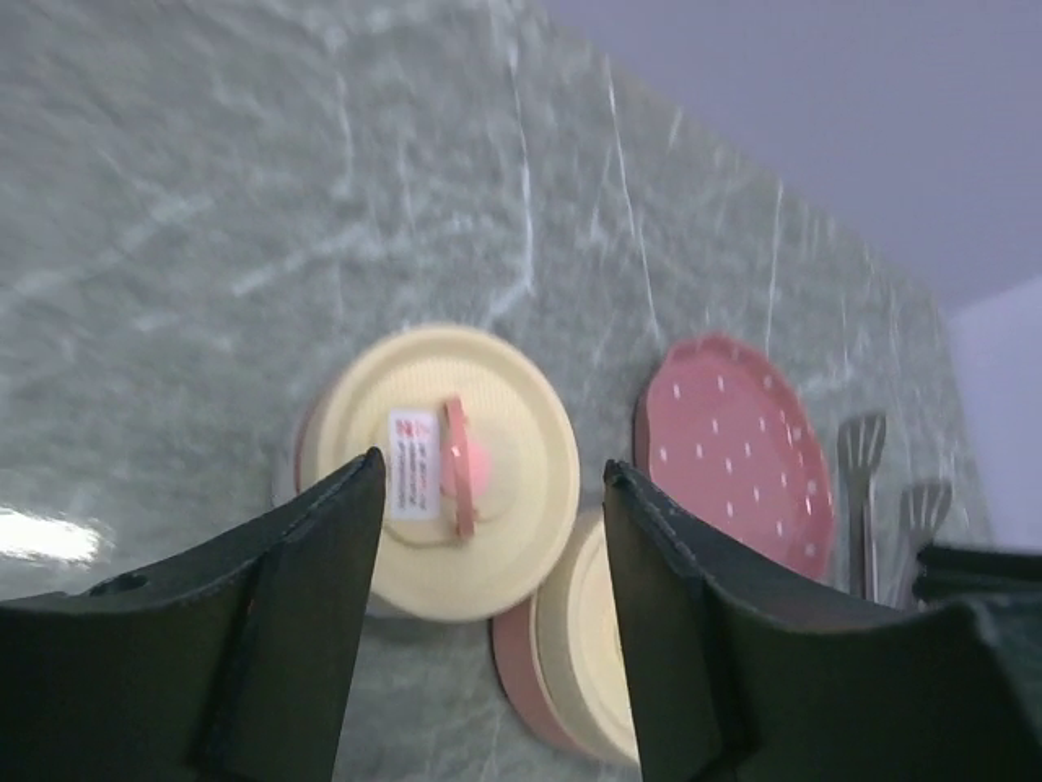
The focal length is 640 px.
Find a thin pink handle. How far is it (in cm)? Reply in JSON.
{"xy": [453, 408], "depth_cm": 25.4}
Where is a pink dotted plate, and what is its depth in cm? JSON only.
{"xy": [725, 439], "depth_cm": 45.1}
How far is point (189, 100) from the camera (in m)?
0.307
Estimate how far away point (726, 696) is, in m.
0.060
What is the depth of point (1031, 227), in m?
0.698
